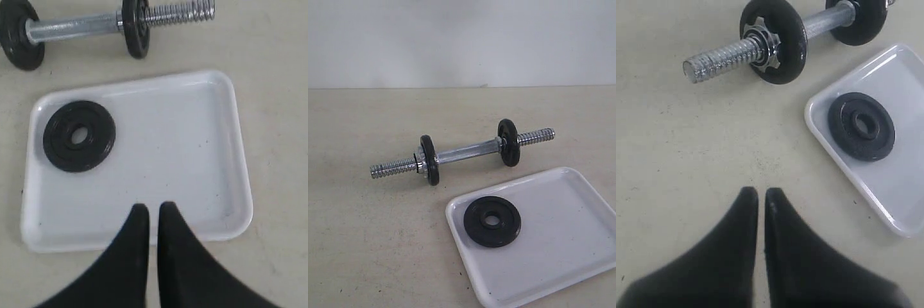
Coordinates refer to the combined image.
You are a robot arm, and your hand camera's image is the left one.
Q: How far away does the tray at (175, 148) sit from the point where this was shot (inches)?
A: 15.0 inches
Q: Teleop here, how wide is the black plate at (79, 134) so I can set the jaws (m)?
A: 0.093 meters
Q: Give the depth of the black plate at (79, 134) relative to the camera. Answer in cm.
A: 40.7 centimeters
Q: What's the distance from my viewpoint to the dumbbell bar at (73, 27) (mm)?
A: 408 millimeters
